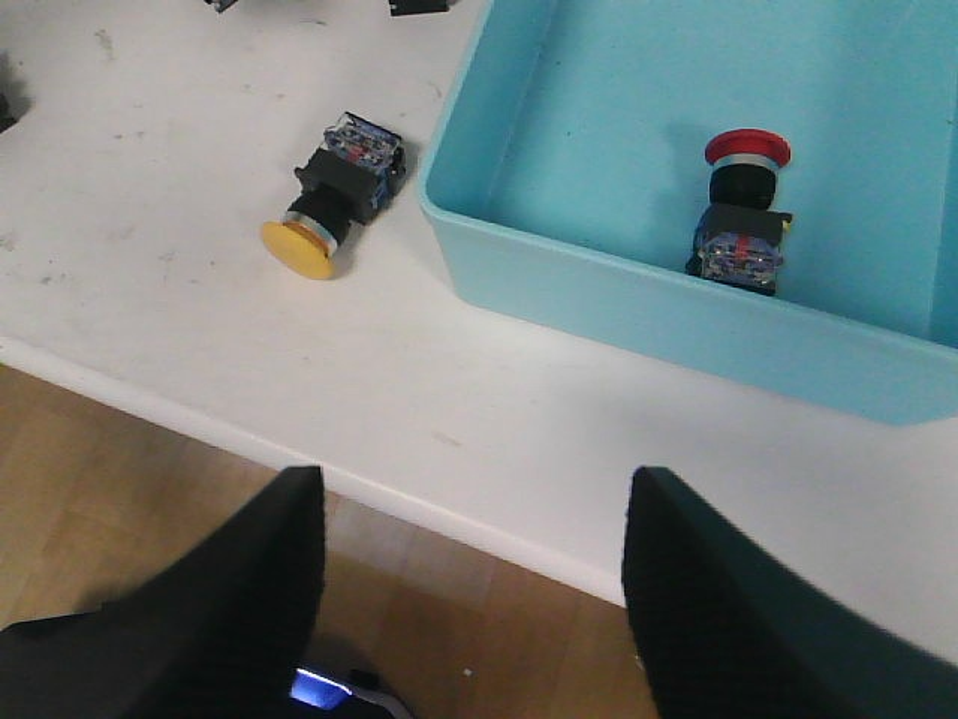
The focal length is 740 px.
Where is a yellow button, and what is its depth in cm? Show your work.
Location: (294, 246)
Edges: (264, 223), (333, 273)
Size in pixels = sqrt((333 - 264)**2 + (273 - 223)**2) = 85 px
True size ~ 3.8 cm
Depth = focal length * true size / size in pixels = 740 * 3.8 / 85 = 33.1 cm
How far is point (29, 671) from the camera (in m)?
0.060
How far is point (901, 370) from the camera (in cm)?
26.7
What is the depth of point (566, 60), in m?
0.400
